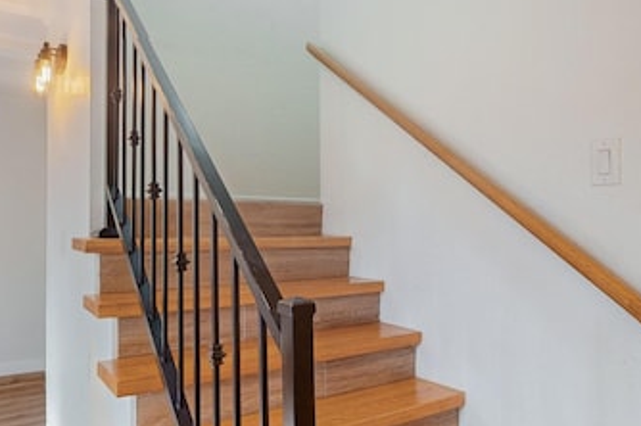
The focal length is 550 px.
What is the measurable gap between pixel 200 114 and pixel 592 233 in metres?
2.73

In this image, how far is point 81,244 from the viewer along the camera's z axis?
6.79ft

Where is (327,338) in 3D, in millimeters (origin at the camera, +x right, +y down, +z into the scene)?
(29, 476, 2066)

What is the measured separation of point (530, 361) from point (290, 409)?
106 cm

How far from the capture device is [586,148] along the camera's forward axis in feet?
5.05

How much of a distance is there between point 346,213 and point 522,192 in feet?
3.39

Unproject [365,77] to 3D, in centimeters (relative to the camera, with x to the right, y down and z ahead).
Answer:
(21, -61, 249)

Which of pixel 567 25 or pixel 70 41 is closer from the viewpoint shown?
pixel 567 25

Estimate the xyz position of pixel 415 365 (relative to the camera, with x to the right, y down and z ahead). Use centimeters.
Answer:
(37, 60, 212)

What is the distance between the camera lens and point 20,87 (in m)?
5.01

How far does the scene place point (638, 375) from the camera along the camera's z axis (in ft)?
4.58

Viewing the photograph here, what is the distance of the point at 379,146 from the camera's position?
7.80 feet

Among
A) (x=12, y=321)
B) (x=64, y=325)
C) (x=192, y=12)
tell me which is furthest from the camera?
(x=12, y=321)

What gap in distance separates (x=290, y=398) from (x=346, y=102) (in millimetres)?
1915

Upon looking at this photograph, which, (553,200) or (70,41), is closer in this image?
(553,200)

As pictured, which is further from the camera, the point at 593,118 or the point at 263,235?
the point at 263,235

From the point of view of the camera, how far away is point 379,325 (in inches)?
90.0

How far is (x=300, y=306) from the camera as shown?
91 centimetres

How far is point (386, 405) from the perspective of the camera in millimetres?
1799

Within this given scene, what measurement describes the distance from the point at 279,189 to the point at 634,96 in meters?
2.67

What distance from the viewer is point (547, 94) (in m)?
1.65

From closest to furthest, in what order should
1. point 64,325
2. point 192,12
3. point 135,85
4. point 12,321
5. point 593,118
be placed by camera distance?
point 593,118
point 135,85
point 64,325
point 192,12
point 12,321

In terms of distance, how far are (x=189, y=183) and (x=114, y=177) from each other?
0.95m
